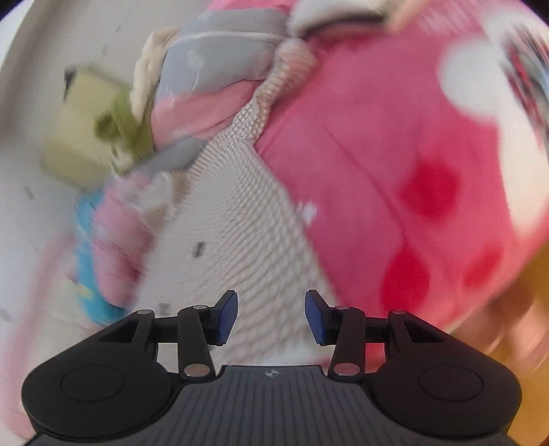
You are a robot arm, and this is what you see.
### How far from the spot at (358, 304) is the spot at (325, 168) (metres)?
roughly 0.142 m

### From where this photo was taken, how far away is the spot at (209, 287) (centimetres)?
roughly 32.6 cm

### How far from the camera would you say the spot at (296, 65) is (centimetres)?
roughly 35.3 cm

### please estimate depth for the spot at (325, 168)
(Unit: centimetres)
roughly 25.1 cm

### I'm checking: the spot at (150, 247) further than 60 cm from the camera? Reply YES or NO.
YES

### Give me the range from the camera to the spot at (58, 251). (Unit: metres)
roughly 1.351 m

